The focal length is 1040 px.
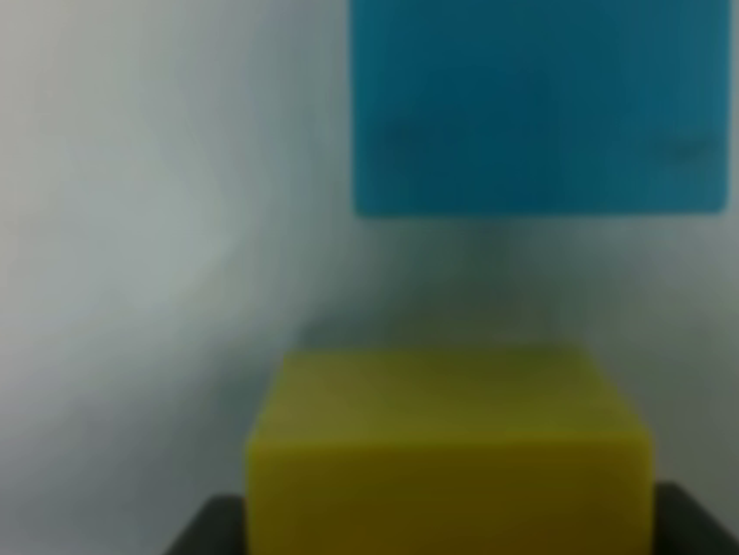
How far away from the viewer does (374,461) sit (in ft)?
0.36

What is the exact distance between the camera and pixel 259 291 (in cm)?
14.9

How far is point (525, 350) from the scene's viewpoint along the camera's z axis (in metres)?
0.15

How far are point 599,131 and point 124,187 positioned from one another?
0.07 metres

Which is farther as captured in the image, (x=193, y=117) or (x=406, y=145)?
(x=193, y=117)

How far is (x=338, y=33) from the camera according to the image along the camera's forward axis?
145 mm

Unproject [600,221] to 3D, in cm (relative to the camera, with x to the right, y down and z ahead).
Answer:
(3.2, -0.8, 14.6)

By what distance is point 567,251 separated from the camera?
0.482ft

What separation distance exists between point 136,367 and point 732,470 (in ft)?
0.28

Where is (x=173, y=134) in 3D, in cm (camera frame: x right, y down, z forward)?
(-2.7, -2.0, 14.8)

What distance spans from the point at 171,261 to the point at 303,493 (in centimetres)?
5.1

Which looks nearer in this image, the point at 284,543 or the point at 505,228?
the point at 284,543

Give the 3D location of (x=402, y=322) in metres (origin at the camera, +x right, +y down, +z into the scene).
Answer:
(0.005, 0.006, 0.148)

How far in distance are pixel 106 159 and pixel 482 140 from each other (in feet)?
0.20

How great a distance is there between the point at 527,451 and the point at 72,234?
0.245 feet

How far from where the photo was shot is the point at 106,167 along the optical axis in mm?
148

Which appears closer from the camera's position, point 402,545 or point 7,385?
point 402,545

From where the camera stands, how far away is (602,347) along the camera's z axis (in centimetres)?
14.8

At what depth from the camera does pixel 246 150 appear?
14.7 cm

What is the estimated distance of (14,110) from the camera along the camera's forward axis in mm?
148

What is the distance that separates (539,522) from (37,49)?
0.09 m
